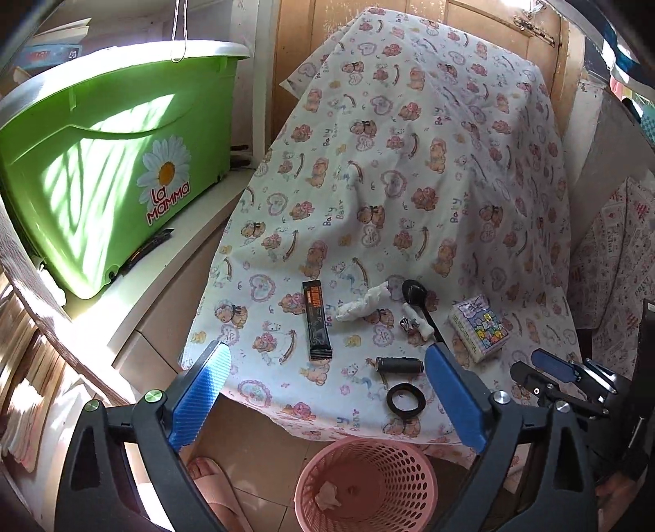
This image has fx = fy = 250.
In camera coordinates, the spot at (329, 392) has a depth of 9 inches.
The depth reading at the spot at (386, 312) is 12 inches.
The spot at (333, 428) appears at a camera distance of 8 inches.
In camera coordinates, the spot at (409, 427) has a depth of 8 inches.
